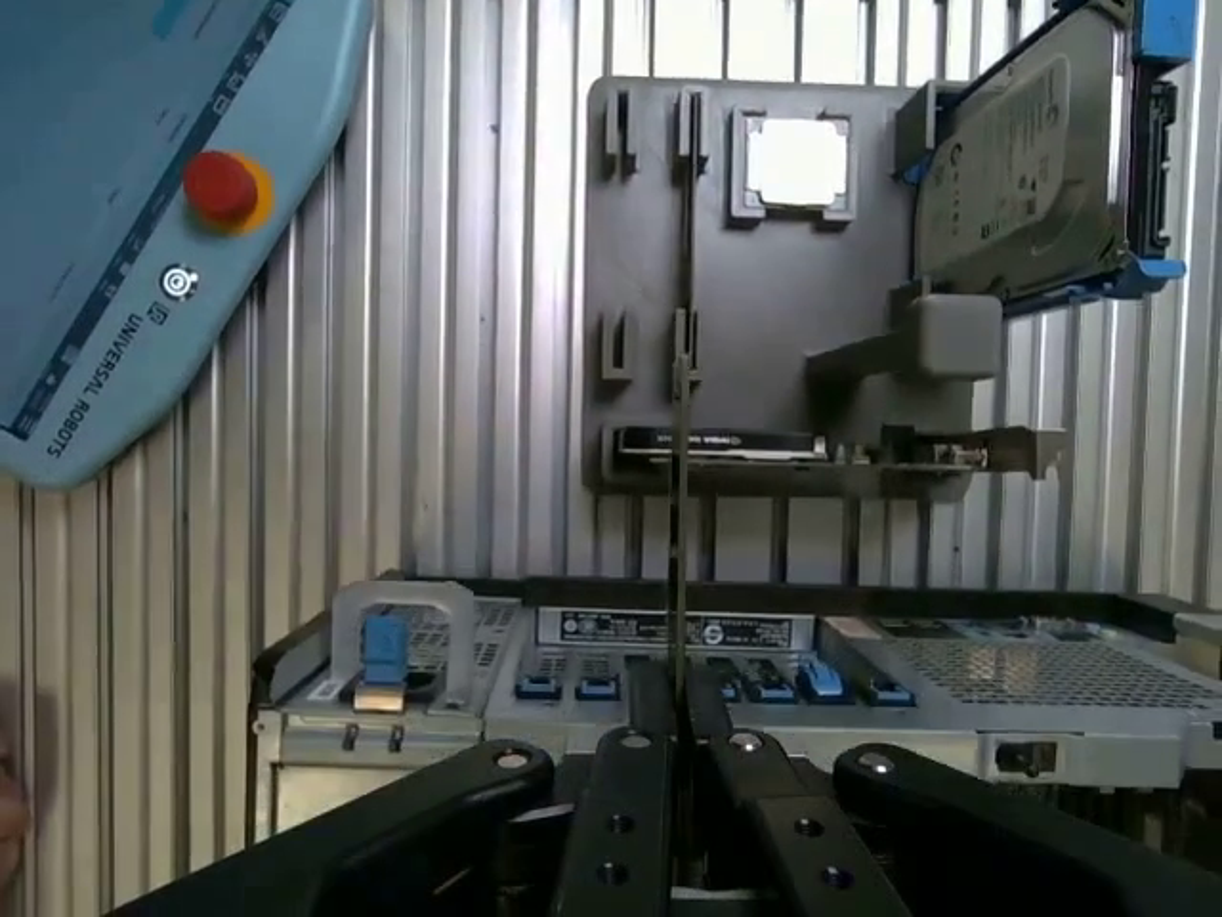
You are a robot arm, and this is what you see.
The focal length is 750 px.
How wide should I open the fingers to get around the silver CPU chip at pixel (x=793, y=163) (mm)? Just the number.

52

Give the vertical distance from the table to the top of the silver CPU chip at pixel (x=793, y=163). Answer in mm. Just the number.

24

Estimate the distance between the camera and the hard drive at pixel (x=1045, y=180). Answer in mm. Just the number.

285

